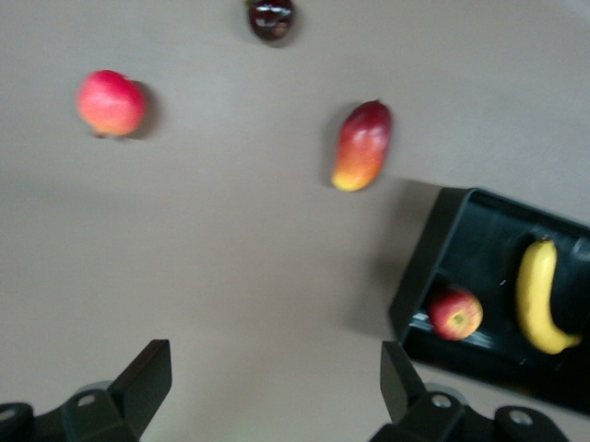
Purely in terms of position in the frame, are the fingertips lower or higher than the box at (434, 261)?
lower
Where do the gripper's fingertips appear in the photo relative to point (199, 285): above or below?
below
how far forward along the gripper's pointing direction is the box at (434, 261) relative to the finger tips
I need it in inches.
11.4 inches
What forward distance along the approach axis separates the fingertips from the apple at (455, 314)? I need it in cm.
31.9 centimeters
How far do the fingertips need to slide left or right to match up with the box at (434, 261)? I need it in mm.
183 millimeters right
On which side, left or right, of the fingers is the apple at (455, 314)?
right
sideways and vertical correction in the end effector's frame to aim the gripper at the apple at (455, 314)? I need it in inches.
8.9 inches right, 3.5 inches down
